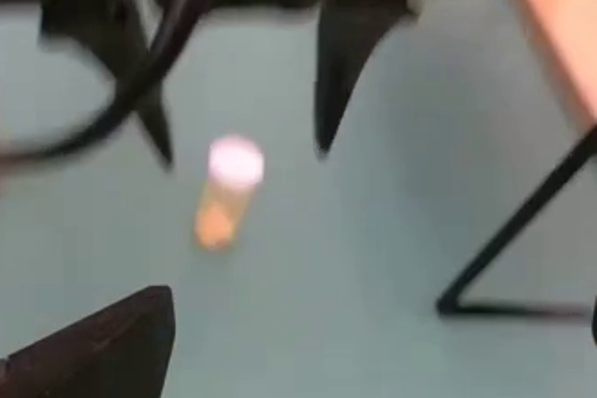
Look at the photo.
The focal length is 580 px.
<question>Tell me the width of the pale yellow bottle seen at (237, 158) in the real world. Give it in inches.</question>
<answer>about 0.9 inches</answer>
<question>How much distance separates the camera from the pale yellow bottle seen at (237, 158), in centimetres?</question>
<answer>about 28.1 centimetres</answer>
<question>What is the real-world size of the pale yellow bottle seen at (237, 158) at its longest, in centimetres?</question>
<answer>about 6.1 centimetres</answer>
